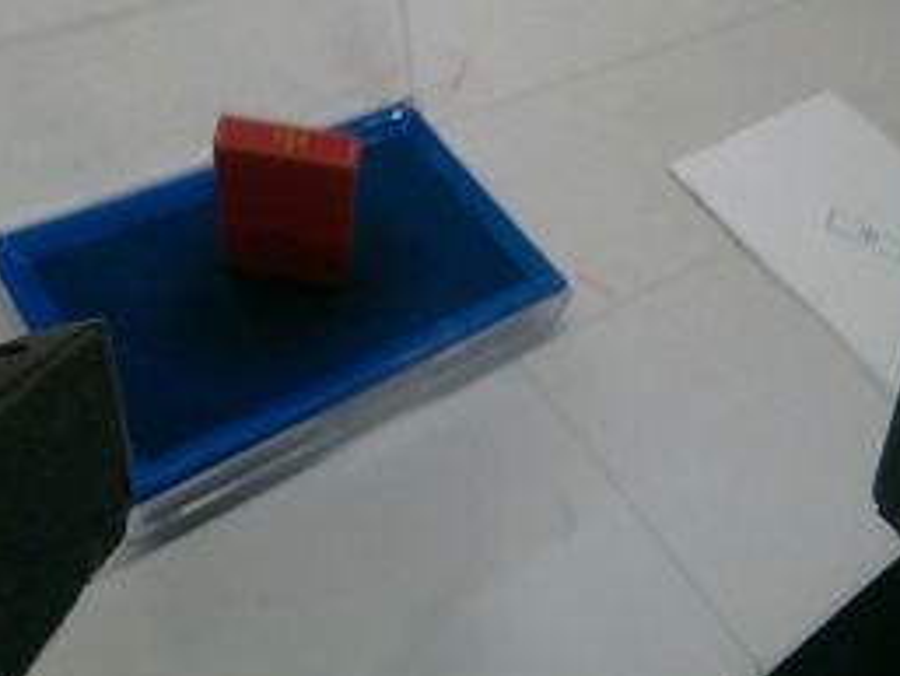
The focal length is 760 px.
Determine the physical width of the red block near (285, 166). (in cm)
3.1
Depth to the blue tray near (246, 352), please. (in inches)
7.6
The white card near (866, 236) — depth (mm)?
279
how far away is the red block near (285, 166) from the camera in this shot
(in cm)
17.3
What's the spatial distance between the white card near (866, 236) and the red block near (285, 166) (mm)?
219
